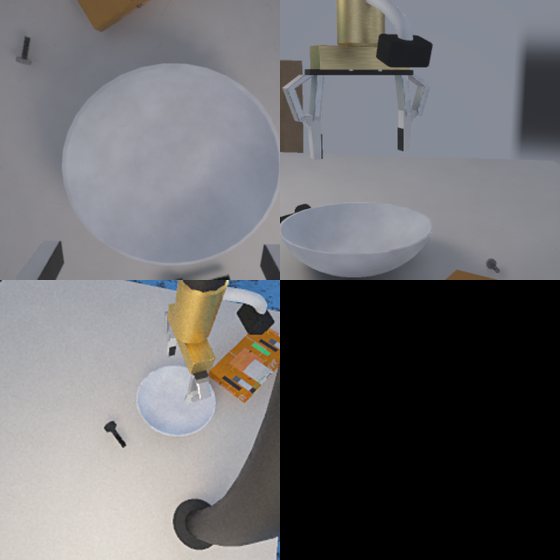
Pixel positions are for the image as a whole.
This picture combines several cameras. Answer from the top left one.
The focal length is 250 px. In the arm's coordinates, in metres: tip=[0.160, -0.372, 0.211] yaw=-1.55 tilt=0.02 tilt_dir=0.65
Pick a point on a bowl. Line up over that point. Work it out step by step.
Bowl: pixel (172, 164)
Spot straight below the gripper: (165, 158)
Error right in the picture ≈ 0.007 m
Error up in the picture ≈ -0.005 m
Picture right, in the arm's axes = (cos(yaw), sin(yaw)) = (cos(-1.55), sin(-1.55)) = (0.021, -1.000)
Picture up, in the arm's axes = (-sin(yaw), cos(yaw)) = (1.000, 0.021)
Move = error right · picture right + error up · picture up = 0.007 · (0.021, -1.000) + (-0.005) · (1.000, 0.021) = (-0.005, -0.007) m
Target = tip + move = (0.160, -0.372) + (-0.005, -0.007) = (0.155, -0.379) m
Distance to move = √((-0.005)² + (-0.007)²) = 0.009 m
Lined up already (within 0.02 m)? 0.009 < 0.02, so yes
